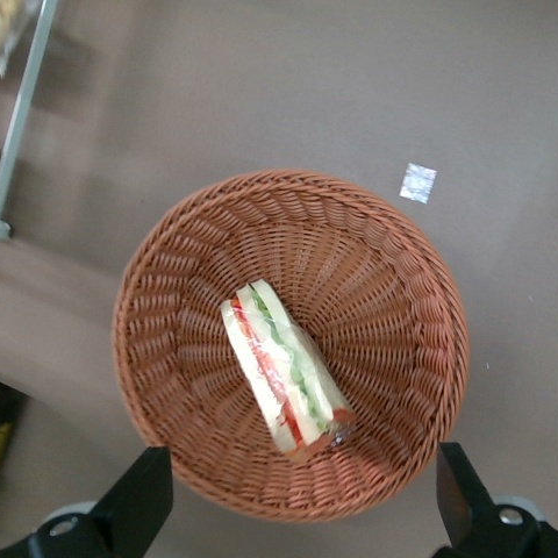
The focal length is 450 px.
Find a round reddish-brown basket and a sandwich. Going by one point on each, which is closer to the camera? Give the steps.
Round reddish-brown basket: pixel (402, 291), depth ≈ 40.1 cm
Sandwich: pixel (284, 373), depth ≈ 32.8 cm
Compare the depths: 32.8 < 40.1
Answer: sandwich
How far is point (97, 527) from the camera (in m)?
0.105
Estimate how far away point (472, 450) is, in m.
0.422
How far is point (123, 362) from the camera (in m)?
0.379
